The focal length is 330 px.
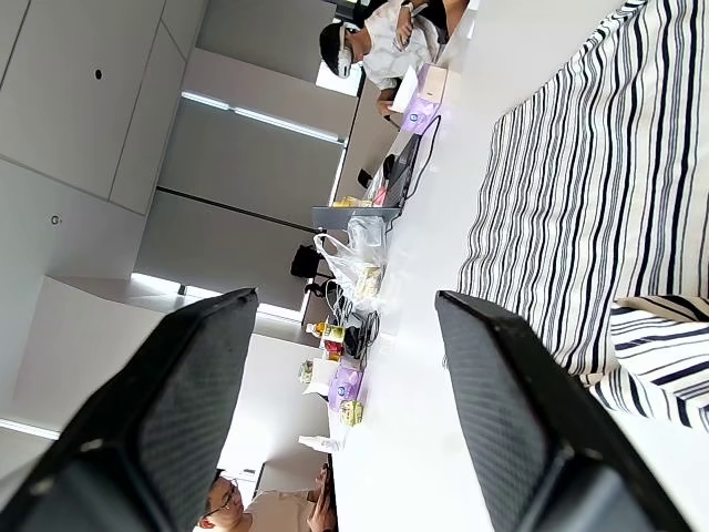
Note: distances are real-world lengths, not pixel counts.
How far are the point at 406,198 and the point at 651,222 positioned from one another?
0.727 meters

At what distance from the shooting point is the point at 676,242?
169 millimetres

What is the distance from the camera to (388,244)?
98.3 centimetres

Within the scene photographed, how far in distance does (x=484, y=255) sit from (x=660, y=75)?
19.7cm

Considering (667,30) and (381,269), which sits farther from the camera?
(381,269)

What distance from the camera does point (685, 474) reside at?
14.2 centimetres

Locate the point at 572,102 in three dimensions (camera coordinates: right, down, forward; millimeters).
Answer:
(183, -152, 282)

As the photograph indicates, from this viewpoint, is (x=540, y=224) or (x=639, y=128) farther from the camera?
(x=540, y=224)

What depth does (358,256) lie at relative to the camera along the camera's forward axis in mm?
945

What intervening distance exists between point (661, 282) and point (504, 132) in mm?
283

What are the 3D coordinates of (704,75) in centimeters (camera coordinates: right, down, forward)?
(18.6, -11.0, 17.2)

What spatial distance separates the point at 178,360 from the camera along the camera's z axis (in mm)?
62

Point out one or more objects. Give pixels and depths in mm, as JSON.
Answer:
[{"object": "laptop", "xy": [329, 217], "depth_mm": 980}]

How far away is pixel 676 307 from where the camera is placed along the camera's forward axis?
0.140m

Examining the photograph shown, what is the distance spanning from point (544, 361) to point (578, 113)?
29.4cm

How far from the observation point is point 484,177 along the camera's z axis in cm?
42.4

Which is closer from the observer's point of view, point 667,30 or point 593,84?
point 667,30

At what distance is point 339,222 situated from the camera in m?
1.004
